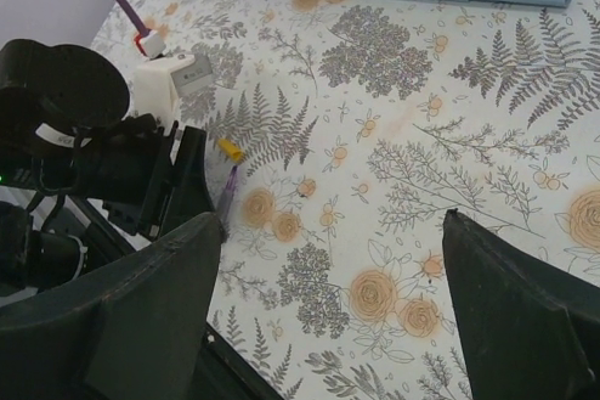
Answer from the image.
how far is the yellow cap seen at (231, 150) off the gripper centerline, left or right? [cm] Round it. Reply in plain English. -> It comes to 11 cm left.
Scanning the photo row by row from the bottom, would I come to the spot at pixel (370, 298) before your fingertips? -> Yes.
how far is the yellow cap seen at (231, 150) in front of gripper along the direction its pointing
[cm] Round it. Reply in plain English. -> Around 24 cm forward.
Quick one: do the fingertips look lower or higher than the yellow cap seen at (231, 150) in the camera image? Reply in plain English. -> In the camera image, the fingertips appear lower than the yellow cap seen at (231, 150).
